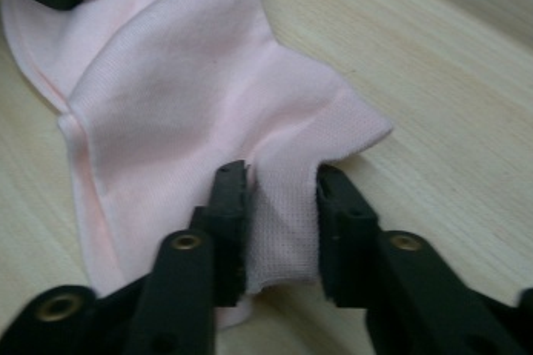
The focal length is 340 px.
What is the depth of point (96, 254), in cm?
9.2
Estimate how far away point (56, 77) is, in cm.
12.9
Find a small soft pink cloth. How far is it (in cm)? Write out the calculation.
Location: (182, 94)
Edges: (66, 139), (377, 139)
Size in pixels = 377 - 66 = 311 px
Real size ≈ 8.8 cm
Depth = focal length × real size / size in pixels = 340 × 8.8 / 311 = 9.6 cm
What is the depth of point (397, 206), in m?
0.111
